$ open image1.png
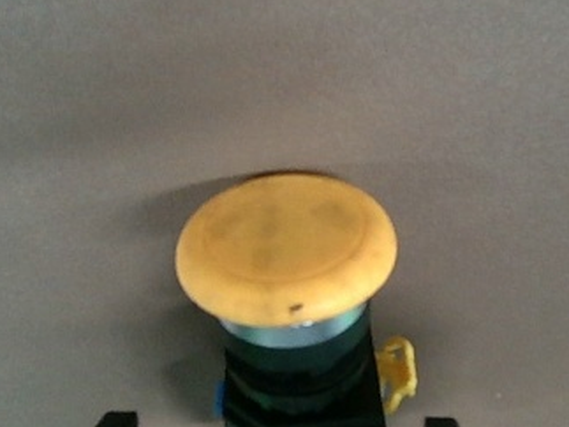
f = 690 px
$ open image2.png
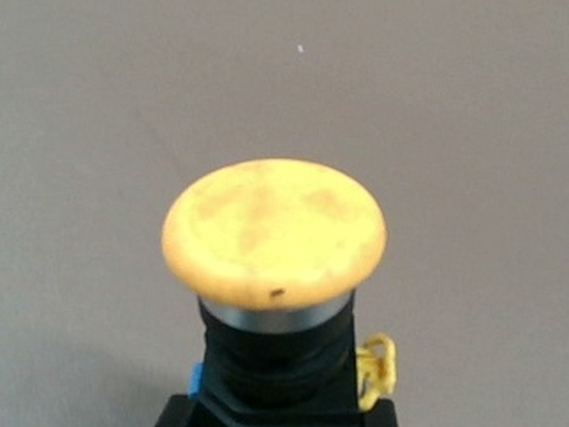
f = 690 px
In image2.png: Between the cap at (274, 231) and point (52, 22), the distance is twenty-three centimetres.
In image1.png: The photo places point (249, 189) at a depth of thirteen centimetres.
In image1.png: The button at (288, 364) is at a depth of twelve centimetres.
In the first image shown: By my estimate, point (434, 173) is thirteen centimetres from the camera.
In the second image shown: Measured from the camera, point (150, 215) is twenty-three centimetres away.
